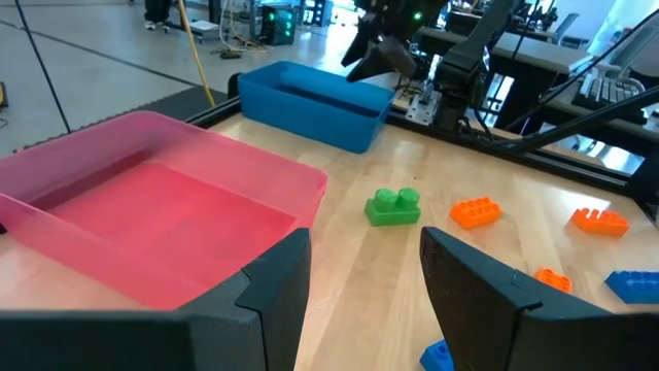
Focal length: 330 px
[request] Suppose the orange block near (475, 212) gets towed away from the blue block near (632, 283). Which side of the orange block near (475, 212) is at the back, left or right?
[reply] right
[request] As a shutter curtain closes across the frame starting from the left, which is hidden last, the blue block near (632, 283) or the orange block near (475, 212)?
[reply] the blue block
